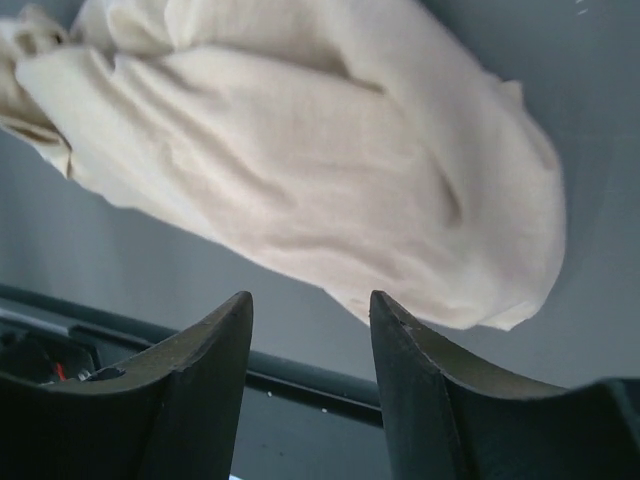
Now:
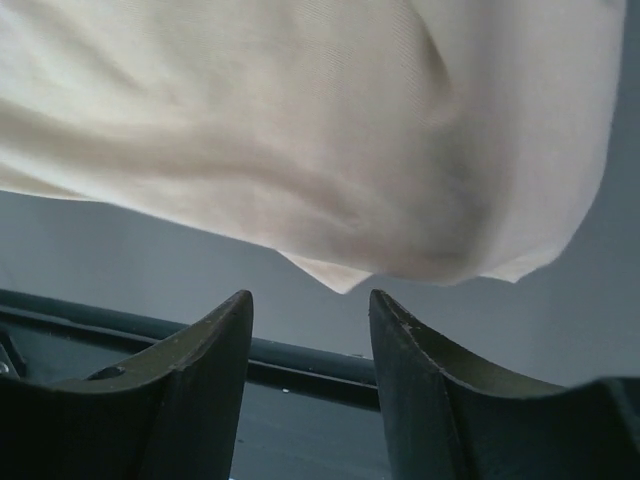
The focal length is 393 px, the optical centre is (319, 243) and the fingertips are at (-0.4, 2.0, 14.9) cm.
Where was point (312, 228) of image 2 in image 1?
[368, 282]
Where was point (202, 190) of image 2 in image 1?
[294, 253]
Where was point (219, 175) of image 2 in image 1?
[308, 245]
